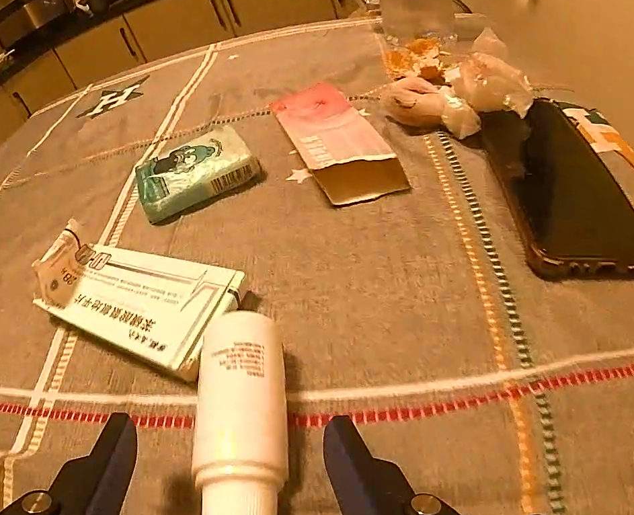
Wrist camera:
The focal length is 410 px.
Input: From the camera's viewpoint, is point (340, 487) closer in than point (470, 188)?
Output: yes
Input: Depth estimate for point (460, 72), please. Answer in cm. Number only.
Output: 22.3
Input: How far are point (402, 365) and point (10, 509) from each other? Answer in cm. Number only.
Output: 13.3
